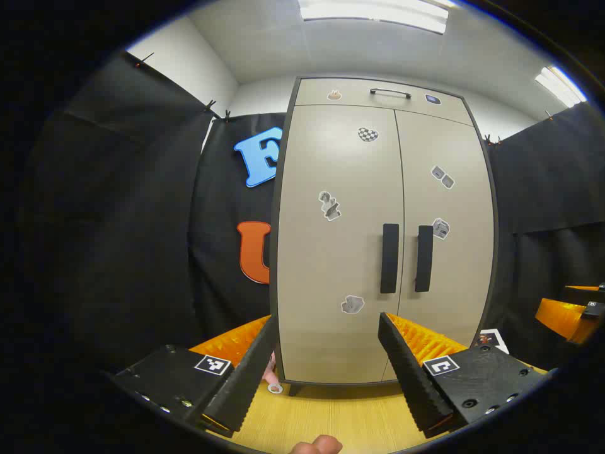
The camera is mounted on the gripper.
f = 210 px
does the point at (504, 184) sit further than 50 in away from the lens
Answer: no
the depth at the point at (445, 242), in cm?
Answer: About 33 cm from the camera.
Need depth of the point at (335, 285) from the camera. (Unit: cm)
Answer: 35 cm.
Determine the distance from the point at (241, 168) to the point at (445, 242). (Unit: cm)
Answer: roughly 83 cm
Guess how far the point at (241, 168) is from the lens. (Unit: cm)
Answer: About 85 cm.
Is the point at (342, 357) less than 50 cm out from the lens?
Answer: yes
